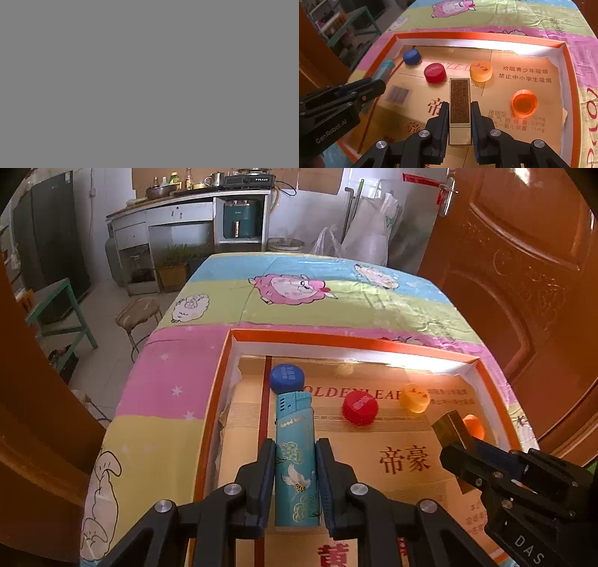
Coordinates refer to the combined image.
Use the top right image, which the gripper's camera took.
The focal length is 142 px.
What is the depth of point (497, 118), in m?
0.146
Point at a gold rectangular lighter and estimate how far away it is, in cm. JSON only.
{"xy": [460, 102], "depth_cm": 11.3}
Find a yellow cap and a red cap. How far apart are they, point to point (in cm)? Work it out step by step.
Yellow cap: at (481, 70), depth ≈ 17.8 cm
Red cap: at (435, 73), depth ≈ 18.8 cm
Gap across the image ≈ 6.0 cm
Depth gap = 18.8 - 17.8 = 1.0 cm
Distance = sqrt(gap across the image^2 + depth gap^2) = sqrt(6.0^2 + 1.0^2) = 6.1 cm
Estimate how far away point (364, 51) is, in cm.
131.8
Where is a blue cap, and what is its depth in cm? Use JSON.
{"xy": [412, 56], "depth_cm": 22.4}
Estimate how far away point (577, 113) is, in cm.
10.5
